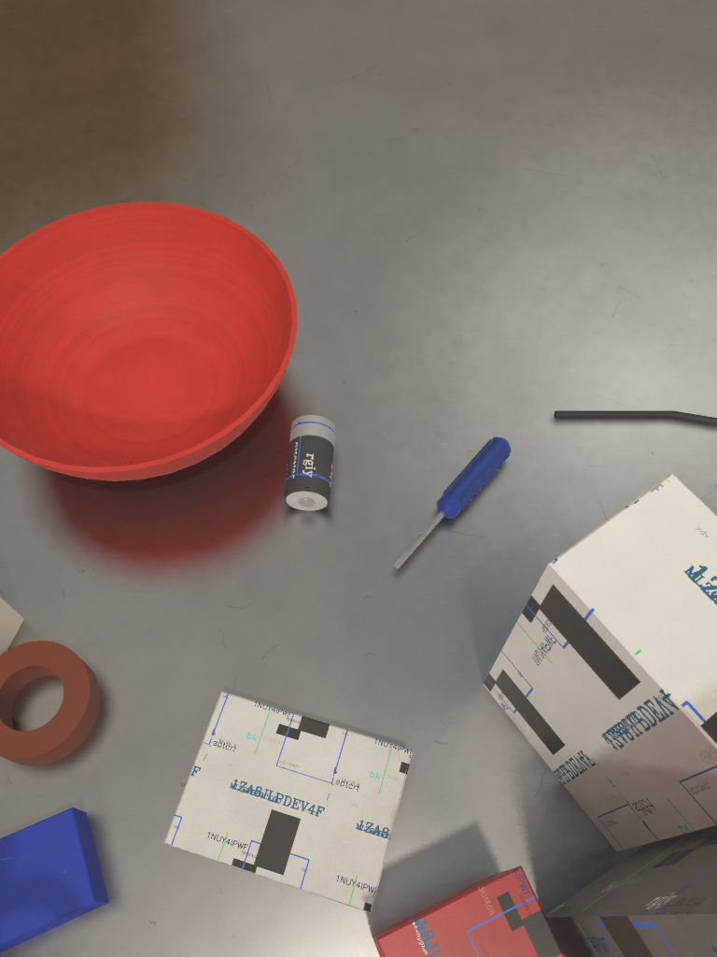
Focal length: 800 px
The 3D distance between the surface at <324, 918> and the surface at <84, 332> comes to 36 centimetres.
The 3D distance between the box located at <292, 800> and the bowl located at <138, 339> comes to 30 centimetres.
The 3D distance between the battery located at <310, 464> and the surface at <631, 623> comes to 23 centimetres.
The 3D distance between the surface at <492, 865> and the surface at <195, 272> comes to 38 centimetres.
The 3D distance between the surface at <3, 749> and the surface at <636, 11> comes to 75 centimetres.
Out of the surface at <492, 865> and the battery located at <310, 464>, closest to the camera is the surface at <492, 865>.
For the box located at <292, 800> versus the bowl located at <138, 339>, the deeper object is the bowl.
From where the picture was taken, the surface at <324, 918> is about 36 centimetres away.
